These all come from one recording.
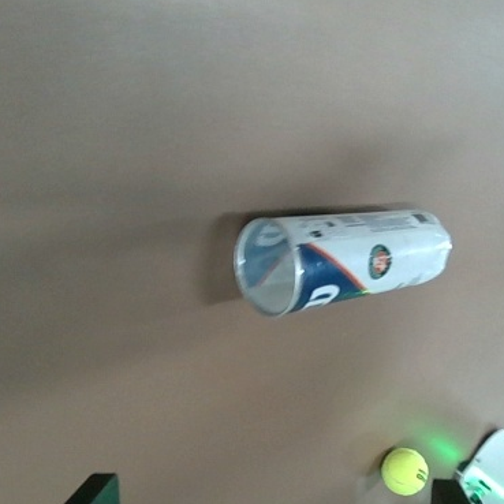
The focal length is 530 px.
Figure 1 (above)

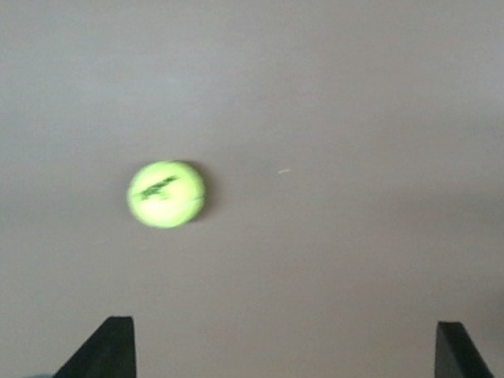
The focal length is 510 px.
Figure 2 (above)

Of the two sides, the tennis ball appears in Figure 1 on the right.
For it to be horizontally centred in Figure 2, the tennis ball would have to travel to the right.
